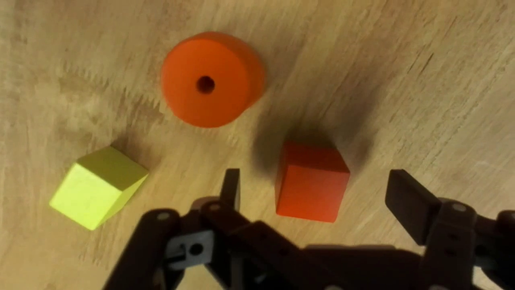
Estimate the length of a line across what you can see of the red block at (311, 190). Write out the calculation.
Actual size ≈ 4.2 cm
Endpoints: (307, 219), (318, 145)
Apparent size = √((318 - 307)² + (219 - 145)²) = 75 px
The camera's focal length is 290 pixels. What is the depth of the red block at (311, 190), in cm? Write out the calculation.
Distance from the camera = focal length · actual size / apparent size = 290 · 4.2 / 75 = 16.2 cm
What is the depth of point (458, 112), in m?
0.162
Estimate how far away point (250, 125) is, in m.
0.168
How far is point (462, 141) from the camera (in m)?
0.169
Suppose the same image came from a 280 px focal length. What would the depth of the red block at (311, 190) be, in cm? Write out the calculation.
Distance from the camera = focal length · actual size / apparent size = 280 · 4.2 / 75 = 15.7 cm
